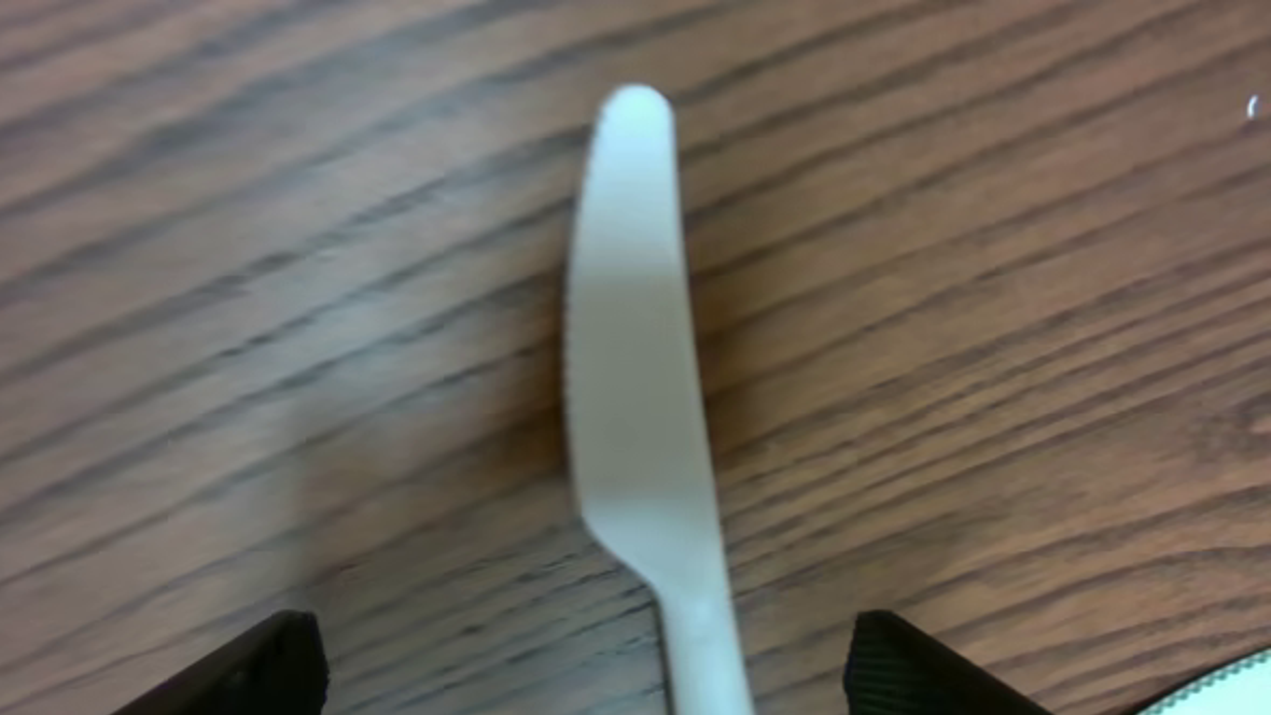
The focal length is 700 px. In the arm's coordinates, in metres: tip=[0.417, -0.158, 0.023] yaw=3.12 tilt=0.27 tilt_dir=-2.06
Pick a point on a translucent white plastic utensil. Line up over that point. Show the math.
Translucent white plastic utensil: at (636, 421)
Spot straight below the gripper: (554, 554)
Error right in the image ≈ 0.013 m
Error up in the image ≈ 0.024 m
Image right, in the arm's axes = (cos(yaw), sin(yaw)) = (cos(3.12), sin(3.12)) = (-1.000, 0.022)
Image up, in the arm's axes = (-sin(yaw), cos(yaw)) = (-0.022, -1.000)
Move = error right × image right + error up × image up = 0.013 × (-1.000, 0.022) + 0.024 × (-0.022, -1.000) = (-0.014, -0.024) m
Target = tip + move = (0.417, -0.158) + (-0.014, -0.024) = (0.403, -0.182) m
Distance to move = √((-0.014)² + (-0.024)²) = 0.028 m
Lined up to begin with (within 0.02 m)? 0.028 ≥ 0.02, so no
